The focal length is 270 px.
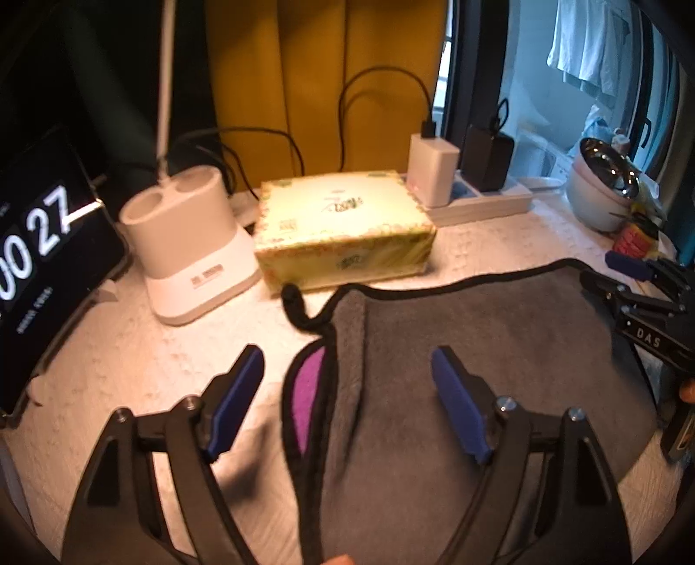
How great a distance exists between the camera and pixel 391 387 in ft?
0.46

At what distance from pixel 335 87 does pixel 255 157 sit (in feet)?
0.35

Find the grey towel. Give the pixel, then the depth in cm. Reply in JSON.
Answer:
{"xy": [478, 348], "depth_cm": 15.3}

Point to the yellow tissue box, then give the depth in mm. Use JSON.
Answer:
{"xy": [343, 225], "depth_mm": 168}

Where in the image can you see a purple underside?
(309,391)

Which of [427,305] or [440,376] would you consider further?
[427,305]

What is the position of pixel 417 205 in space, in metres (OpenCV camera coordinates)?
(0.052, -0.056, 0.184)

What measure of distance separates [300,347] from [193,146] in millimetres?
222

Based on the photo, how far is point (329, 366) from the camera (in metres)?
0.13

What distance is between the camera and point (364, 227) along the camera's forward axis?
6.59 inches

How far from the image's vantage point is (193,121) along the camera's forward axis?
201 mm

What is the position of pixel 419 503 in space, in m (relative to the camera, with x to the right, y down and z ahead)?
(0.036, 0.107, 0.092)

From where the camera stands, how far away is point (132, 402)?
4.90 inches

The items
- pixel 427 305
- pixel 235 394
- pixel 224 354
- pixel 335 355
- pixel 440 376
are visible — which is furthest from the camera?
pixel 427 305

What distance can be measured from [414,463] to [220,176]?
9.17 inches

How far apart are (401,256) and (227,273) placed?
0.430 ft

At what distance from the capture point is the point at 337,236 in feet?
0.53

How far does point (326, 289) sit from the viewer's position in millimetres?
194

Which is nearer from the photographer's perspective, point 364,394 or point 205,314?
point 364,394

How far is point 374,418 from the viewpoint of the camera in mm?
126
